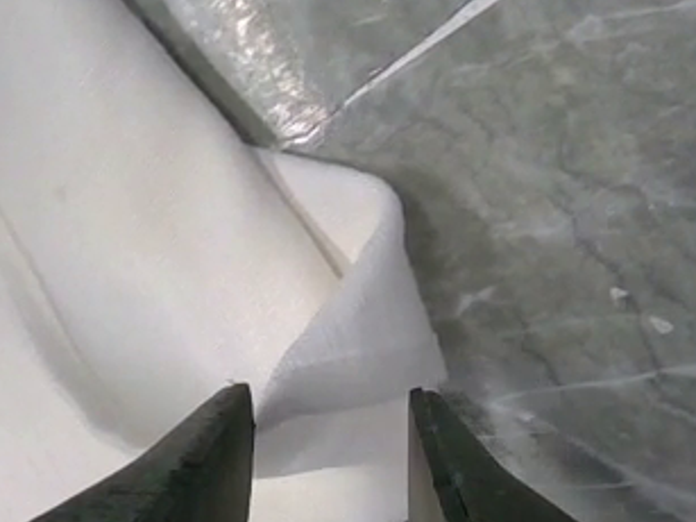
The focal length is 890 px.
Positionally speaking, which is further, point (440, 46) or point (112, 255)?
point (112, 255)

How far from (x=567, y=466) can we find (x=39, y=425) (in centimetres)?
14.0

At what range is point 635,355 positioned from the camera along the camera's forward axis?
7.75 inches

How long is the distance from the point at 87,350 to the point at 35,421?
0.029 meters

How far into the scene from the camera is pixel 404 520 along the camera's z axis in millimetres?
209

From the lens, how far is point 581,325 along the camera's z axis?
199 mm

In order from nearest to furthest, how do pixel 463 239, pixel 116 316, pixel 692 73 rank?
pixel 692 73 → pixel 463 239 → pixel 116 316

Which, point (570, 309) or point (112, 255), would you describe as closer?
point (570, 309)

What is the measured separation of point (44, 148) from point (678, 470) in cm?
16.9

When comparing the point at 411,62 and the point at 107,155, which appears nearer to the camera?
the point at 411,62

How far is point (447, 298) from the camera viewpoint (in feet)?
0.679

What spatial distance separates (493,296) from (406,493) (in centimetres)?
5.0

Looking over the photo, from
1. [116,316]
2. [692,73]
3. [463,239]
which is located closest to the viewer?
[692,73]

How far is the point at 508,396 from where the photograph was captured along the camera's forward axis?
208 mm

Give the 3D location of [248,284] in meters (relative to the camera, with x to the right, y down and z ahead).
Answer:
(-0.023, 0.006, 0.211)

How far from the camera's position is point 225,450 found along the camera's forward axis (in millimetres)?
123

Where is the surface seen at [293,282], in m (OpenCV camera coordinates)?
(-0.013, 0.005, 0.208)

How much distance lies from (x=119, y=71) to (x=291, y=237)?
0.189ft

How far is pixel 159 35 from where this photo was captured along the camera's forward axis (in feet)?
0.700

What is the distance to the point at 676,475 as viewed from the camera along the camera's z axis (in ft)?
0.657

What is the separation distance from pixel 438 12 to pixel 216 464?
4.57 inches

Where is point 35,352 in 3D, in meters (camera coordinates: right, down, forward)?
(-0.083, 0.024, 0.236)

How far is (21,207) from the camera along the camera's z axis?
0.227 meters
